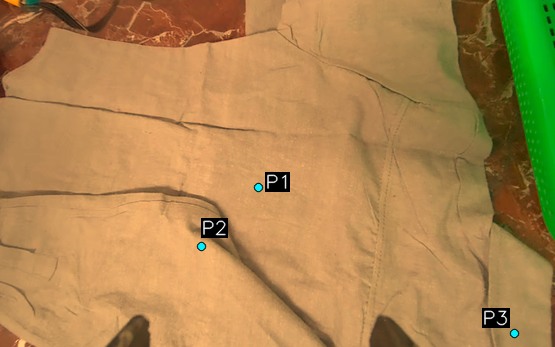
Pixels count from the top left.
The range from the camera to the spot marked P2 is 31.7 cm.
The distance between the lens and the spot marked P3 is 26.4 cm.
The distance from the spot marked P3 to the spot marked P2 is 26.1 cm.
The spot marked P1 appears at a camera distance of 32.6 cm.
